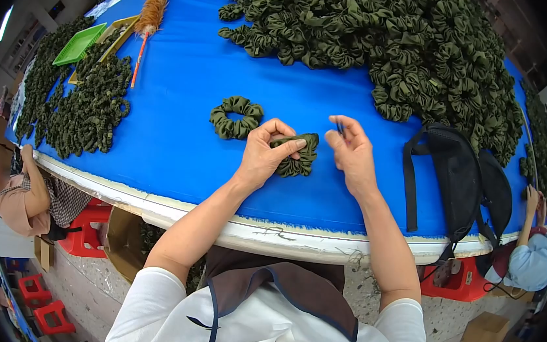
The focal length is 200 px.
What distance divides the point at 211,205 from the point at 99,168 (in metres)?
0.41

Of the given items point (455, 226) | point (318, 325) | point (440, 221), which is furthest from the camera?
point (440, 221)

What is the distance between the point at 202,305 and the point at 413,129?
1.754 feet

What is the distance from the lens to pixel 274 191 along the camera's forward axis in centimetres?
36.6

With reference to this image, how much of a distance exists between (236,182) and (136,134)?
1.133 feet

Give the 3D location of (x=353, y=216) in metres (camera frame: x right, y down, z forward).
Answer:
(0.151, 0.086, 0.352)

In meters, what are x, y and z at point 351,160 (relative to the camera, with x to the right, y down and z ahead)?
(0.116, -0.016, 0.285)

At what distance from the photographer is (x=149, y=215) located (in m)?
0.37

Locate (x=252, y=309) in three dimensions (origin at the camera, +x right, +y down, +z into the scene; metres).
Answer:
(-0.028, 0.188, 0.225)

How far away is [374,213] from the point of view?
28.9 cm

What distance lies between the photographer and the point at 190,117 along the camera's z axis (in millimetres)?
428

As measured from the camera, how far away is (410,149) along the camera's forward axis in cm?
34.7

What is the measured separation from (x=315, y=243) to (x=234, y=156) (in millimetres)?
224

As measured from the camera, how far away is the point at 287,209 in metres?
0.36

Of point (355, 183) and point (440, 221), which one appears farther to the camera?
point (440, 221)

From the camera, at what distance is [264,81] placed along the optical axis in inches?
17.21

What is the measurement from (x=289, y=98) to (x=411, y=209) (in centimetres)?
35.6

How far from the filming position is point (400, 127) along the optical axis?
38.1 cm

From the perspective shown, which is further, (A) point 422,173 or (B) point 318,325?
(A) point 422,173

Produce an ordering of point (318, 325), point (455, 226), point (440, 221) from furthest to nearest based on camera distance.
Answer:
point (440, 221)
point (455, 226)
point (318, 325)

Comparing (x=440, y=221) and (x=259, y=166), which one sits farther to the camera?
(x=440, y=221)

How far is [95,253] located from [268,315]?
76.07 inches

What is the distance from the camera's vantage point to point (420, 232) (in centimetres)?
32.5
